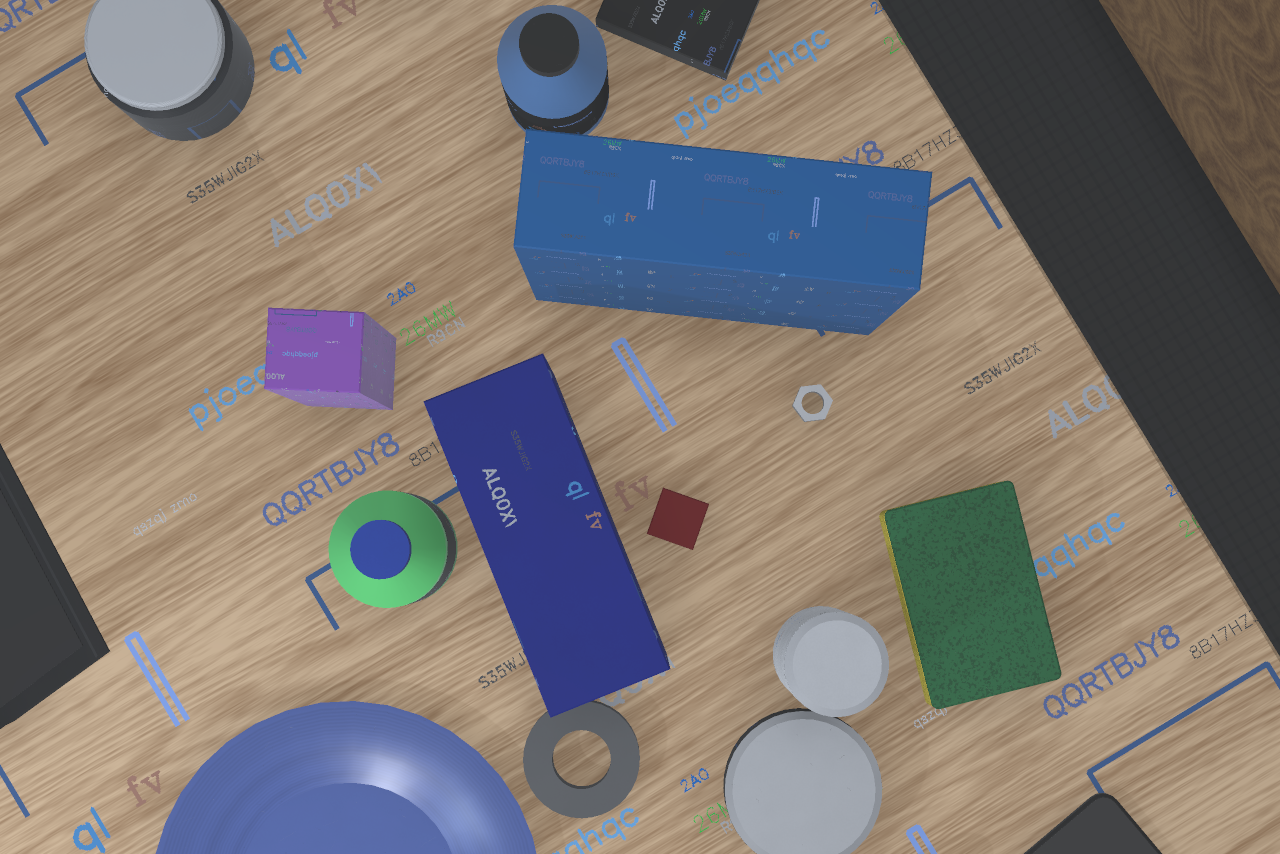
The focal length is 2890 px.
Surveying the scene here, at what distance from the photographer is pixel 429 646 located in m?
1.594

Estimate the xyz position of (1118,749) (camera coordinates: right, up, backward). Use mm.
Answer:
(263, -177, -1592)

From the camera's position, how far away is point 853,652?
1.460m

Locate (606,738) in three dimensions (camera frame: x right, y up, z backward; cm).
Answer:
(-1.8, -16.9, -157.3)

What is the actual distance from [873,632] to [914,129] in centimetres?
30.6

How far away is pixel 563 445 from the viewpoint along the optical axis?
4.598 ft

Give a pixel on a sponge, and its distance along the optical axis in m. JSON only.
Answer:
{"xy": [970, 595], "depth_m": 1.555}

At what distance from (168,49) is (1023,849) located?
2.070 ft

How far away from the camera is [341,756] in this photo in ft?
5.190

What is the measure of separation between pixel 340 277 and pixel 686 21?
237mm

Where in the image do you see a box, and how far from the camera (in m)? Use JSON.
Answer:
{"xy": [547, 535], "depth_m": 1.400}

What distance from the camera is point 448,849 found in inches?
62.43

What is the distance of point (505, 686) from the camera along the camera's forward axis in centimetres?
159.3

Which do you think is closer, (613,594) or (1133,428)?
(613,594)

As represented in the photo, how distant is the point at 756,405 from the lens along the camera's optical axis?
1.599 metres

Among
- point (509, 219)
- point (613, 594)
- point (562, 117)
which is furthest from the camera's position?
point (509, 219)

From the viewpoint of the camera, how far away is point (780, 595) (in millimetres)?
1595

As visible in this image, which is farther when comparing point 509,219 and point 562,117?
point 509,219

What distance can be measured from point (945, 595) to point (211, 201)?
1.504 feet
